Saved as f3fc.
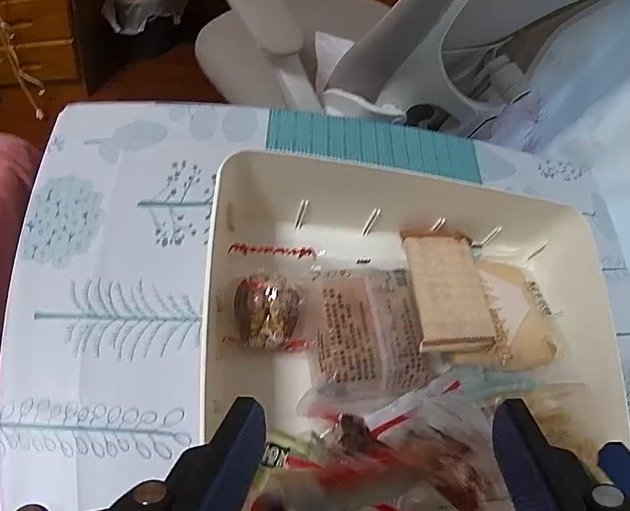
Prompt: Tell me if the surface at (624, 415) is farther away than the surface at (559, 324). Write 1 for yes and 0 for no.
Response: 0

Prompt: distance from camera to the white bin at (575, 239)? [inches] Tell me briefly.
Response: It's about 14.2 inches away.

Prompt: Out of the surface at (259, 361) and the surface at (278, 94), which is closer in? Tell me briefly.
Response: The surface at (259, 361) is closest.

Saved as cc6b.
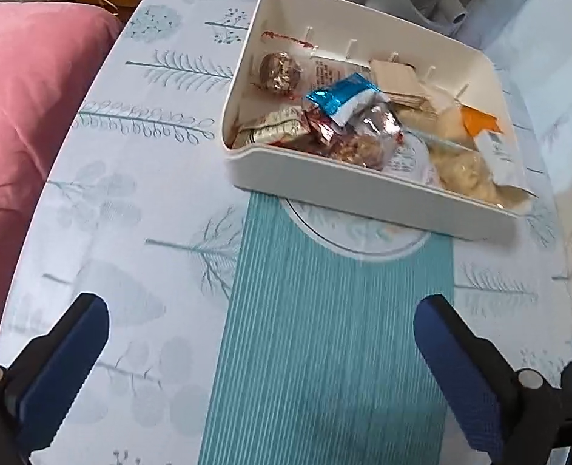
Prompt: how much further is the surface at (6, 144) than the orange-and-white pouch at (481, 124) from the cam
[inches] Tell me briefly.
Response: Looks like 3.5 inches.

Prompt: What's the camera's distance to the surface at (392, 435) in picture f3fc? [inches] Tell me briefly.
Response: 10.9 inches.

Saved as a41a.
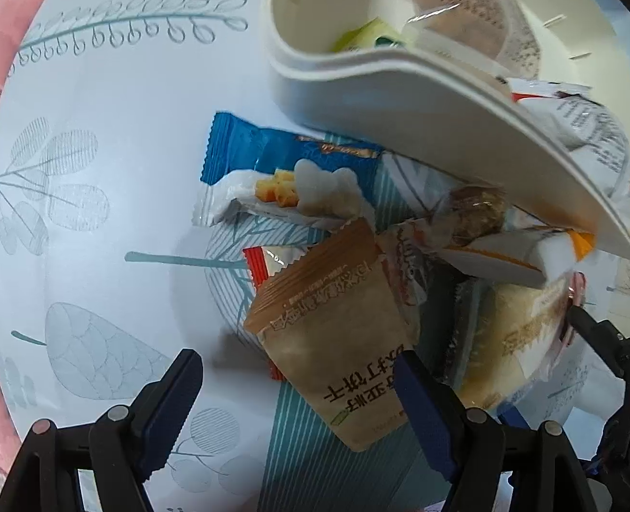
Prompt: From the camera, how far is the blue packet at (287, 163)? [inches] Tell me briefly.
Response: It's 4.5 inches away.

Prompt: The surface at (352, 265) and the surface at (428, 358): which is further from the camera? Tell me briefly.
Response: That would be the surface at (428, 358).

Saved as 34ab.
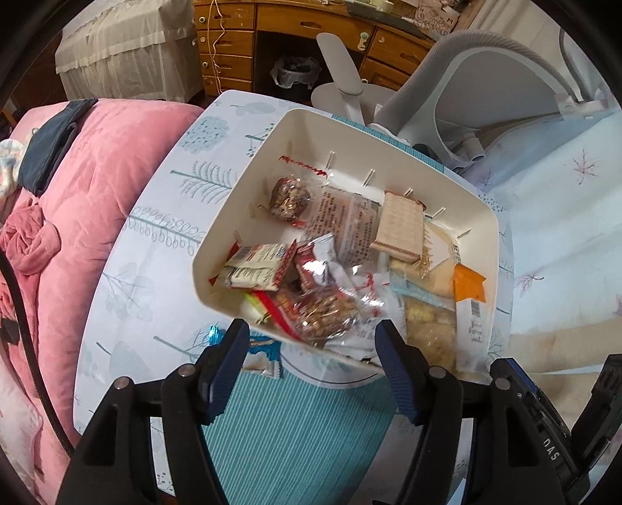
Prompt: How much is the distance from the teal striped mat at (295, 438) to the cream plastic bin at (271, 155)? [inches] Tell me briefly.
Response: About 13.2 inches.

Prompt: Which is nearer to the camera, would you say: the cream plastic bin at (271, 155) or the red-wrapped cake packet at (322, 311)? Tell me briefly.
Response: I'd say the red-wrapped cake packet.

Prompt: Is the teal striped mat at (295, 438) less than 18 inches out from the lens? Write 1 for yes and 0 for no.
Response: 1

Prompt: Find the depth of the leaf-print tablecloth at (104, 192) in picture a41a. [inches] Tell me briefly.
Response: That's 4.1 inches.

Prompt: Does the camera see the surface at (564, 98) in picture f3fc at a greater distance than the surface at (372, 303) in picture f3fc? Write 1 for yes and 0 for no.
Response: 1

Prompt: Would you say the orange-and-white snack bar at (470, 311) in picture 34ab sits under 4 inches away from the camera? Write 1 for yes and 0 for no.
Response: 0

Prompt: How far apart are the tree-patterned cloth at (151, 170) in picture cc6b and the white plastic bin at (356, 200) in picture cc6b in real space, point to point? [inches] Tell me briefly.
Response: My estimate is 7.8 inches.

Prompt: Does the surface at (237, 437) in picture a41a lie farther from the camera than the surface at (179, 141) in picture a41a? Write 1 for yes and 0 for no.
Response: 1

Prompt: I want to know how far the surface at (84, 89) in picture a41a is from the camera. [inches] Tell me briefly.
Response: 3.7 inches, roughly.

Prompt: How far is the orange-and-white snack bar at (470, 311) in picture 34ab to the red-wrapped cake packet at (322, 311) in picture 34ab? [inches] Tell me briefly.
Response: About 6.2 inches.

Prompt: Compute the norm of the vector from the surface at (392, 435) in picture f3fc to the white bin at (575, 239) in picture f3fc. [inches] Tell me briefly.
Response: About 9.8 inches apart.

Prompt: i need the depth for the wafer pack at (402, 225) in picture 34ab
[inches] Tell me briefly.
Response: I'd say 10.1 inches.

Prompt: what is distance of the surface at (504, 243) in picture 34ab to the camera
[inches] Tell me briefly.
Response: Depth: 14.1 inches.

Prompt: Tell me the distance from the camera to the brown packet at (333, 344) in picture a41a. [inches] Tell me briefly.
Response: It's 4.3 inches away.

